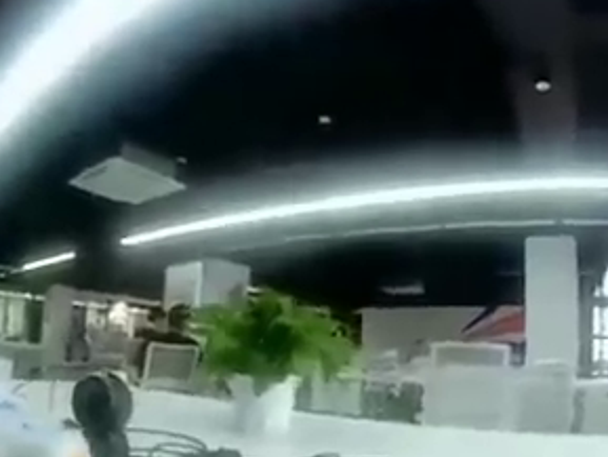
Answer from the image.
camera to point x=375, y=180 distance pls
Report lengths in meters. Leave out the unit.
3.875
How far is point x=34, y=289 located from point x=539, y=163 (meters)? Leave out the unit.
5.402
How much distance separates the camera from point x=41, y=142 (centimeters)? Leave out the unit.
324.1
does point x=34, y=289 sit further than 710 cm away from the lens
No
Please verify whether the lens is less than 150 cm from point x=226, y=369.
Yes
